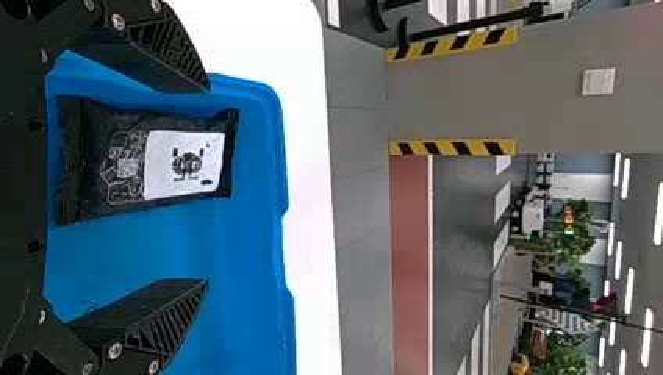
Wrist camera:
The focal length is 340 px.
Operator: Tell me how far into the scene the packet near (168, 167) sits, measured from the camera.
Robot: 26.8 centimeters or so.
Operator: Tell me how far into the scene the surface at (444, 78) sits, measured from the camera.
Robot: 211.1 centimeters or so.
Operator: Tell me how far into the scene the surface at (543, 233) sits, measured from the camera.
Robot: 825.2 centimeters or so.
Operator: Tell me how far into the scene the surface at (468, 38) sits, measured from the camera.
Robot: 200.5 centimeters or so.
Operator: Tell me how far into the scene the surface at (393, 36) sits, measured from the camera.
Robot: 241.5 centimeters or so.
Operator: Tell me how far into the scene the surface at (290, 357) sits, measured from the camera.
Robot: 34.2 centimeters or so.
